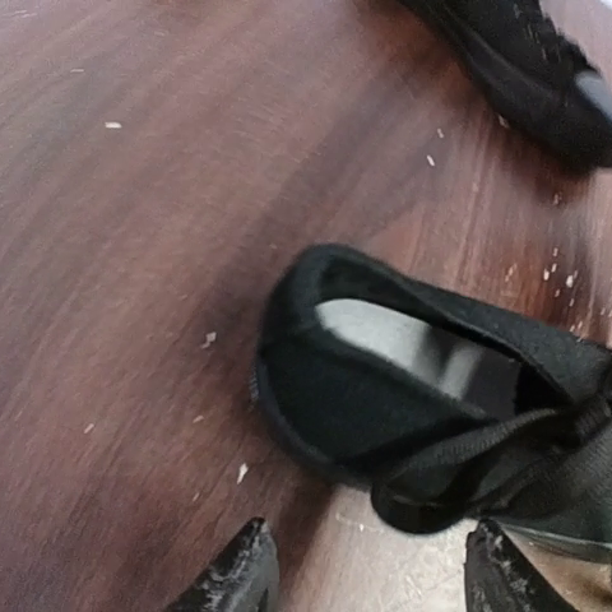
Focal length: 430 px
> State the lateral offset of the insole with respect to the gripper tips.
2.9 cm right.
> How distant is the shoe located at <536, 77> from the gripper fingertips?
23.3 cm.
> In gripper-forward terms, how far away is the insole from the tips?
4.7 cm.
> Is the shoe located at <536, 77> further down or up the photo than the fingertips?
Up.
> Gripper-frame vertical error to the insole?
2.0 cm up.
